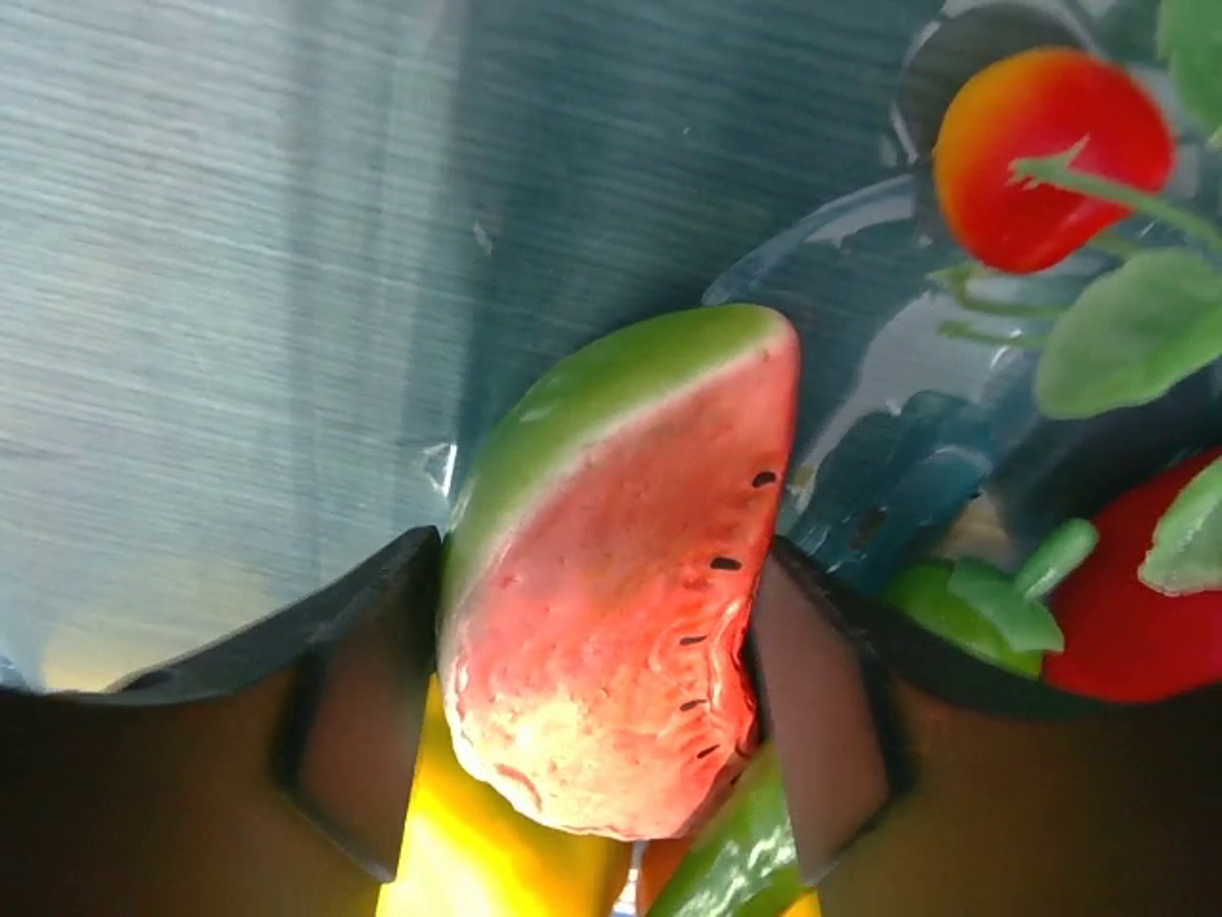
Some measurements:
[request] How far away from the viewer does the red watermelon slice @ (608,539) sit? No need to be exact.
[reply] ~0.12 m
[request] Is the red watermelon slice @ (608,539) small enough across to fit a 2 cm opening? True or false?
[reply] False
